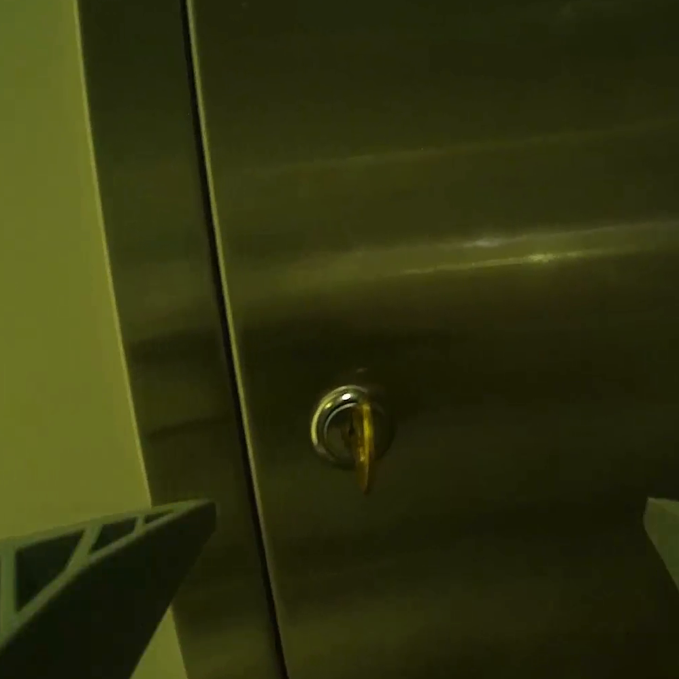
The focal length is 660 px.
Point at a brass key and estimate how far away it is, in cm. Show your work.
Pixel: (362, 470)
Edge pixels: (320, 401), (381, 454)
Size in pixels = sqrt((381 - 320)^2 + (454 - 401)^2) = 81 px
Actual size ≈ 2.1 cm
Depth = focal length * actual size / size in pixels = 660 * 2.1 / 81 = 17.1 cm
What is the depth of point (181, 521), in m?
0.101
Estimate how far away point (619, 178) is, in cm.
17.9
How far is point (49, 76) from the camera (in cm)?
14.7
